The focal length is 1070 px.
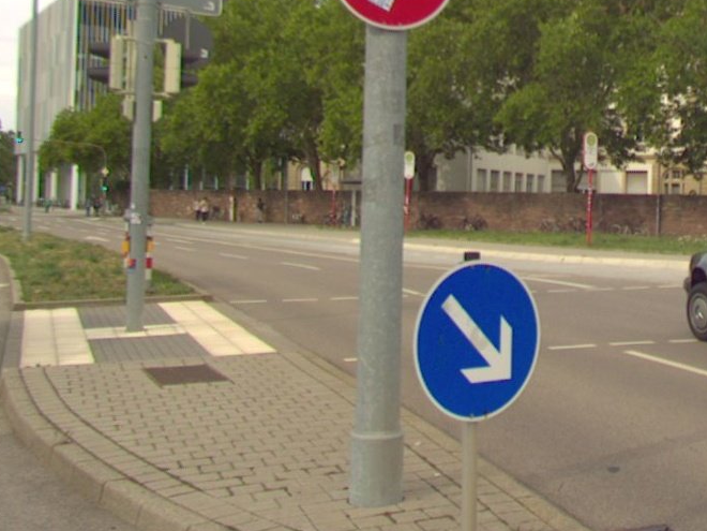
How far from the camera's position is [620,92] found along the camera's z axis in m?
46.7

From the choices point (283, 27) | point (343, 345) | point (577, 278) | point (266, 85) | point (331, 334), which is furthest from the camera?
point (283, 27)

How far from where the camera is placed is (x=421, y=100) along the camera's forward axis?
56.0m

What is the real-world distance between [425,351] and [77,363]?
3063 millimetres

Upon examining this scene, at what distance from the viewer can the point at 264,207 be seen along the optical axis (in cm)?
7691

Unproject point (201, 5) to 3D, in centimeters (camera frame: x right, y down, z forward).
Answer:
(-170, -293, 1287)

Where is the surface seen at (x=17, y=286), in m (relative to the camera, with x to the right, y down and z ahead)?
(-4.97, 0.27, 18.02)

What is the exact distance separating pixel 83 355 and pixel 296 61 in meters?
56.1

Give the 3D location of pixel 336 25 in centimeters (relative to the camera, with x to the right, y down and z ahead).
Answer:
(-87, -1332, 6182)

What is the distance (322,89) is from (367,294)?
44716 mm

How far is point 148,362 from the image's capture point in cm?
1022

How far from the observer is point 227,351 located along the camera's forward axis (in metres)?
10.9

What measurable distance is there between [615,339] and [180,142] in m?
63.3

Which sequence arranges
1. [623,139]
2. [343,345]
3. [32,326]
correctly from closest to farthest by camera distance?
[343,345]
[32,326]
[623,139]

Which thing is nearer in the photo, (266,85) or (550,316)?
(550,316)

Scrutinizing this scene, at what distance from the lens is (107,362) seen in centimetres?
1042

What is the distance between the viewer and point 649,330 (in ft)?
39.6

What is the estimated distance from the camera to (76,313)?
48.5 ft

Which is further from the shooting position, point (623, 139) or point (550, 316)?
point (623, 139)

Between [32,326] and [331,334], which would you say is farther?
[32,326]

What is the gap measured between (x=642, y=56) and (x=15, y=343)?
42498 mm

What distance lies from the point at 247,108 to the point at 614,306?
53.4 metres

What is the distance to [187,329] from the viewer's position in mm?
12671
